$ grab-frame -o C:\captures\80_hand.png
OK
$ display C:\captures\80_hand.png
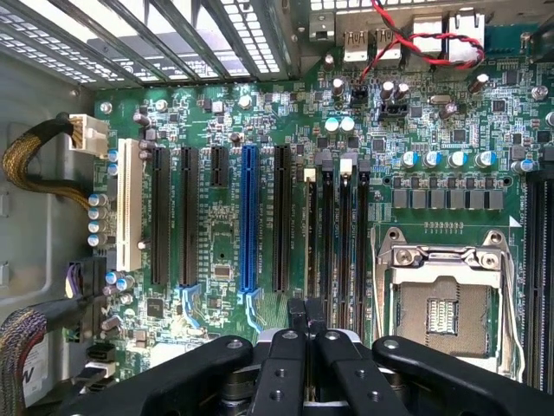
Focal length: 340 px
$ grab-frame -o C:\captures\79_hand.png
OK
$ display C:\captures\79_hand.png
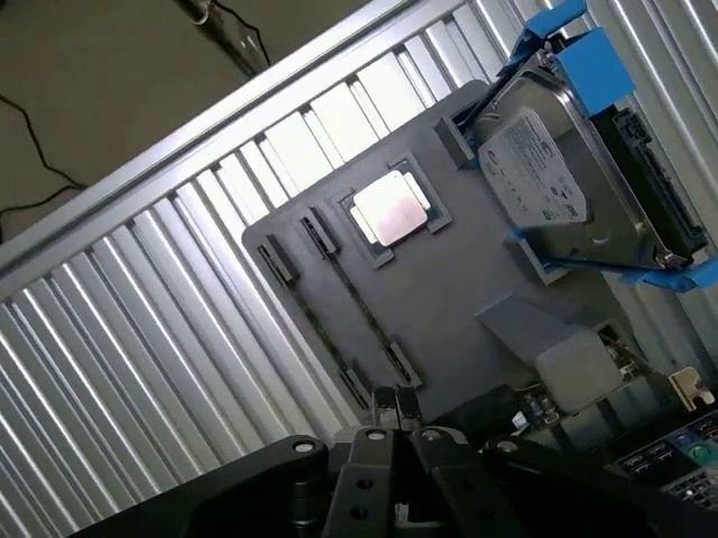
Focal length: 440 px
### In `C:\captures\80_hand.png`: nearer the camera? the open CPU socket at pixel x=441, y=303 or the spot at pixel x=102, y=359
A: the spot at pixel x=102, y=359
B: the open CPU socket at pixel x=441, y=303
B

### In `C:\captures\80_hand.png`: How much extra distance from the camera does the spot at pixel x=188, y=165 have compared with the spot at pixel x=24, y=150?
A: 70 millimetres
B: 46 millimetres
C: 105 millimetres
B

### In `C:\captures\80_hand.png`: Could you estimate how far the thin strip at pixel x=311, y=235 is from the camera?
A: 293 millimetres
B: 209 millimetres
B

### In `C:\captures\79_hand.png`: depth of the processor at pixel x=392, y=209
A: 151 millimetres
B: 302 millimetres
B

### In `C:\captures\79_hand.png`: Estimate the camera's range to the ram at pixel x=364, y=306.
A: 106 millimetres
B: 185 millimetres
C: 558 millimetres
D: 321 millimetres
D

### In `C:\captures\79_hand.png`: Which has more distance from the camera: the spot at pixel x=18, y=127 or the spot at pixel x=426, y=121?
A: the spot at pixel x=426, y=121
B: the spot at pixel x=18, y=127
B

